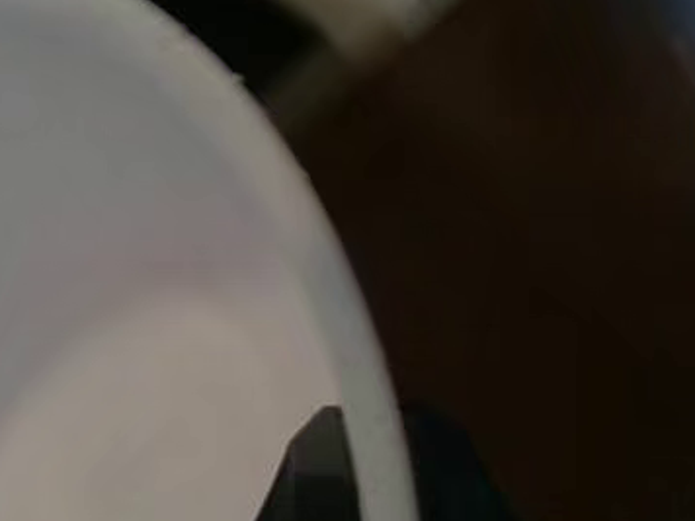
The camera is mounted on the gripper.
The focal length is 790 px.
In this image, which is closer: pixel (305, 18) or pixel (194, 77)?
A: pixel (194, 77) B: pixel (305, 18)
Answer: A
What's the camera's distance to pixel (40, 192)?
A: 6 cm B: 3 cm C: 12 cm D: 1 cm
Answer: C
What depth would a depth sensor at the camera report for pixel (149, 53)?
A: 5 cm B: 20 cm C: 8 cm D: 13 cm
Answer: C
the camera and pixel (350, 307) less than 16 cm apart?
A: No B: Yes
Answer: B
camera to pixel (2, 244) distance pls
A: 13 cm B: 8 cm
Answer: A
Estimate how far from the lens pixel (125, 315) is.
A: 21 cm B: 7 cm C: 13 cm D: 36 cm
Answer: C
